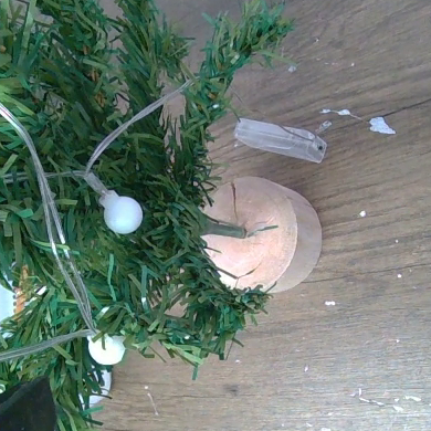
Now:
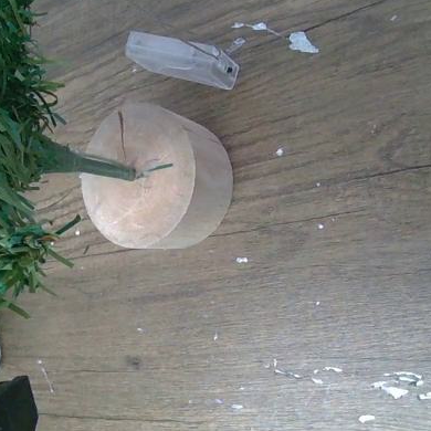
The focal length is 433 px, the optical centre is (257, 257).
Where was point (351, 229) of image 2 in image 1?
[427, 278]
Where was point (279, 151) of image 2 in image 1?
[362, 213]
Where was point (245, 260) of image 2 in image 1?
[333, 303]
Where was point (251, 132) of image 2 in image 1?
[337, 197]
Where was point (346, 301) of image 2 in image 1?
[423, 339]
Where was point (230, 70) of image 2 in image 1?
[320, 147]
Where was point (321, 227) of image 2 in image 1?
[399, 276]
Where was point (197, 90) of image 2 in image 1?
[290, 162]
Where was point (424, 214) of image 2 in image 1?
out of view
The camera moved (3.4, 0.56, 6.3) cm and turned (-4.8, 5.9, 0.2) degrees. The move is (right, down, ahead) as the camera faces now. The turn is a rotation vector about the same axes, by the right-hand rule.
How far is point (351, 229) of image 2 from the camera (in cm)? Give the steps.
In image 1: (427, 278)
Lens distortion: small
Corrected for the turn = (427, 278) rotated by (4.8, -5.9, -0.2) degrees = (377, 241)
Disparity in x = 377 - 351 = 26 px
Pixels from centre = 377 - 257 = 120 px
Depth = (focal length * move right - pixels from centre * move ahead) / disparity = (433 * 3.4 - 120 * 6.3) / 26 = (1472.2 - 756) / 26 = 716.2 / 26 = 27.5 cm
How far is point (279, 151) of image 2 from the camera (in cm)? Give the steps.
In image 1: (362, 213)
Lens distortion: small
Corrected for the turn = (362, 213) rotated by (4.8, -5.9, -0.2) degrees = (317, 177)
Disparity in x = 317 - 279 = 38 px
Pixels from centre = 317 - 257 = 60 px
Depth = (focal length * move right - pixels from centre * move ahead) / disparity = (433 * 3.4 - 60 * 6.3) / 38 = (1472.2 - 378) / 38 = 1094.2 / 38 = 28.8 cm
